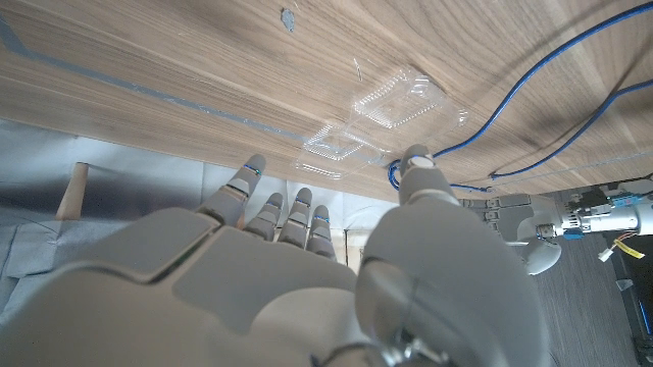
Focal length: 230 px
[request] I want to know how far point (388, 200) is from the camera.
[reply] Estimated at 972 millimetres.
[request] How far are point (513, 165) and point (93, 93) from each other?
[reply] Around 878 millimetres.
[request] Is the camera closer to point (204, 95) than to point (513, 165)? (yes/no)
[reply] yes
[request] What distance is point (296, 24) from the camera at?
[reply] About 244 millimetres from the camera.
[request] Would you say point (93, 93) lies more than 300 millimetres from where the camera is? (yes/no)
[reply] yes
